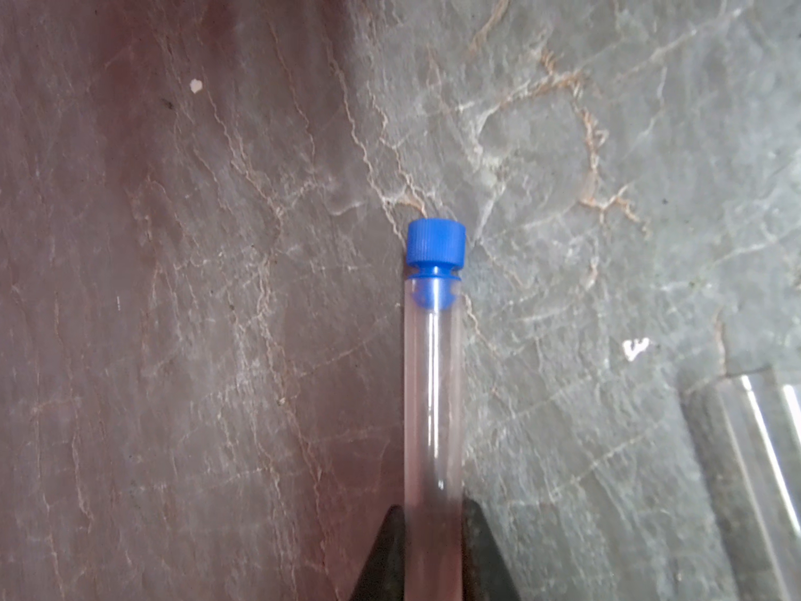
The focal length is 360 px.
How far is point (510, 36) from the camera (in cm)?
9.7
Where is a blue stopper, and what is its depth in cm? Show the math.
Position in the image: (435, 241)
Endpoints: (406, 244), (465, 249)
Span in the image = √((465 - 406)² + (249 - 244)²) = 59 px
Actual span ≈ 1.6 cm
Depth = focal length · actual span / span in the image = 360 · 1.6 / 59 = 9.8 cm
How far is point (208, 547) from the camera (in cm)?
14.5
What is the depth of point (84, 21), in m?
0.183
